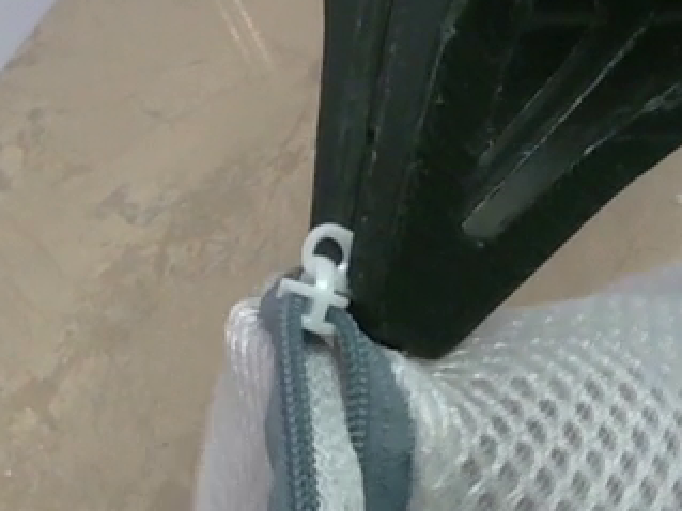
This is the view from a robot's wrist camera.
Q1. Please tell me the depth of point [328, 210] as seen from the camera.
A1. 4.0 inches

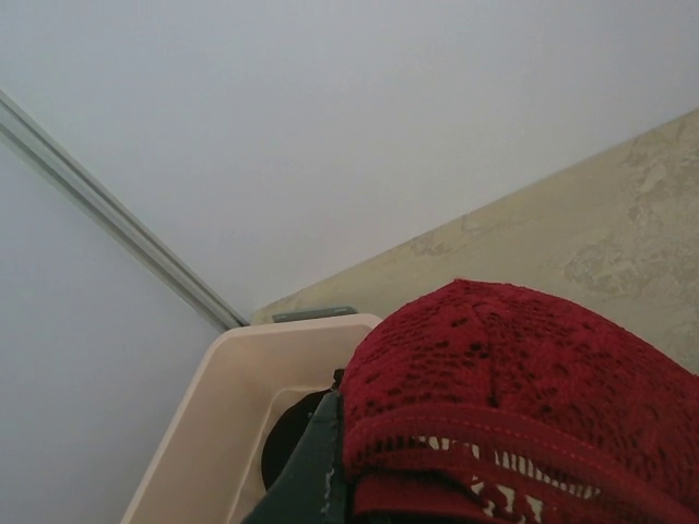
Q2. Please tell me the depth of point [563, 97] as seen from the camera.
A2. 20.6 inches

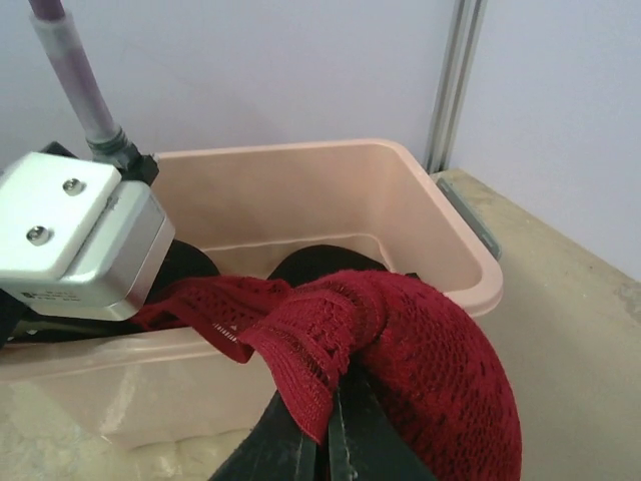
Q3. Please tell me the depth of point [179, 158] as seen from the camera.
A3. 13.0 inches

